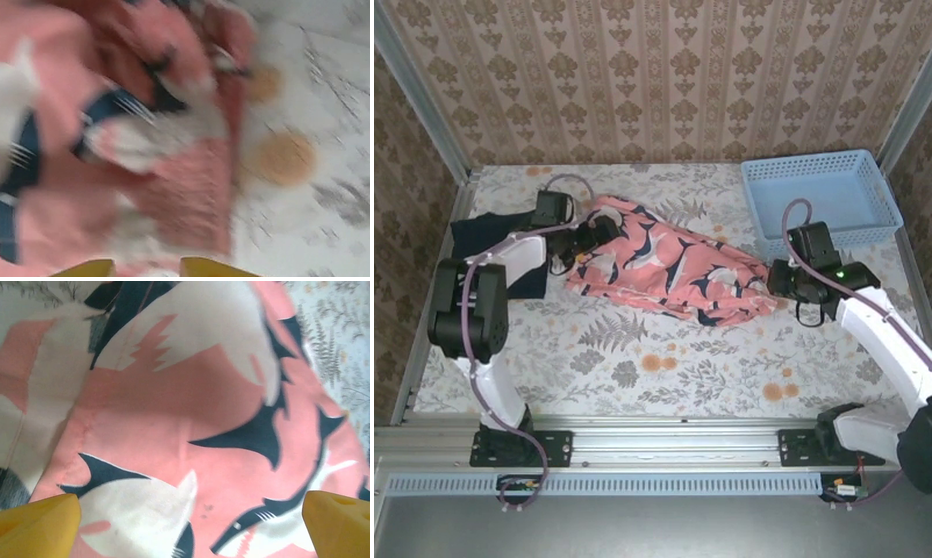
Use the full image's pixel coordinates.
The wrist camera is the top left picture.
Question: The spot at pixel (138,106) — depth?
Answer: 18.3 cm

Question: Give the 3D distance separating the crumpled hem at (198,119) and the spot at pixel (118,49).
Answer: 5.8 cm

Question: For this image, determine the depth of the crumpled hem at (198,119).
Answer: 18.8 cm

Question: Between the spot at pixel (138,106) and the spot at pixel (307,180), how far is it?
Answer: 9.7 cm

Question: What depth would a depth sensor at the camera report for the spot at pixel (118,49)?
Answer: 21.5 cm

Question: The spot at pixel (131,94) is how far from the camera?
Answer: 18.5 cm

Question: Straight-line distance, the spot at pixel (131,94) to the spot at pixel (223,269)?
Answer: 11.2 cm

